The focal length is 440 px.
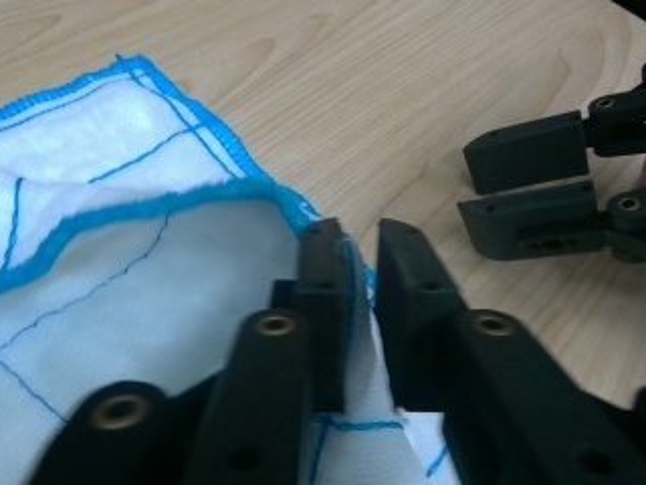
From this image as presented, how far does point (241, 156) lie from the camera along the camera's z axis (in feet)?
0.535

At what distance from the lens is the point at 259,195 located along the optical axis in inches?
5.83

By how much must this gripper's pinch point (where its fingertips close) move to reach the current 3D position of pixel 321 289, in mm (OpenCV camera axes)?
(-8, 1, -36)

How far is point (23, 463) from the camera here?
10.4 cm

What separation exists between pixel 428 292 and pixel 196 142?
117 millimetres

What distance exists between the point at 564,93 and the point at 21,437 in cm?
26.5

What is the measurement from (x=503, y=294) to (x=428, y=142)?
2.84 inches

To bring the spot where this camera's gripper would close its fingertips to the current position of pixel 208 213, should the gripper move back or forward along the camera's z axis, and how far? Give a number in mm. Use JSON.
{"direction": "forward", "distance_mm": 29}

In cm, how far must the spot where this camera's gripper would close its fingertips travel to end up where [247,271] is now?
3.6

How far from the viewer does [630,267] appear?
0.576ft

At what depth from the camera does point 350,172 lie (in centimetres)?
17.3

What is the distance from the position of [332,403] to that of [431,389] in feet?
0.060

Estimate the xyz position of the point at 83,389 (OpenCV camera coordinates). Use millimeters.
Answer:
(-55, 33, 99)

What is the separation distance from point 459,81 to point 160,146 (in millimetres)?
145

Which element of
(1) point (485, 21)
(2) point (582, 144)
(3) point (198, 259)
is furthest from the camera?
(1) point (485, 21)

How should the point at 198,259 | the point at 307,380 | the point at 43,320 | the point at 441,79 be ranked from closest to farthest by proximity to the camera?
the point at 307,380 → the point at 43,320 → the point at 198,259 → the point at 441,79

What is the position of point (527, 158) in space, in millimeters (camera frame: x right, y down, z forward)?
(76, -31, 163)

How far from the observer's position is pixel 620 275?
173mm

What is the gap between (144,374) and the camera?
0.335ft

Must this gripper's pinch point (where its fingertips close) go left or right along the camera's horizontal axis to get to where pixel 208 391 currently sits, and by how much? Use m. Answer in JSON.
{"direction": "left", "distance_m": 0.025}

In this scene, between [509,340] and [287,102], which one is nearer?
[509,340]

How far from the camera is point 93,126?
0.522 feet

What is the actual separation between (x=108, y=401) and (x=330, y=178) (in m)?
0.124

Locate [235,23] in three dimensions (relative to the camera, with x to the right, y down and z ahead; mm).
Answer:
(-42, -104, 206)

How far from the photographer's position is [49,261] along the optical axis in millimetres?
115

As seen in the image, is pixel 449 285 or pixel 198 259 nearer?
pixel 449 285

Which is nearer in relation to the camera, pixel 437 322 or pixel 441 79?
pixel 437 322
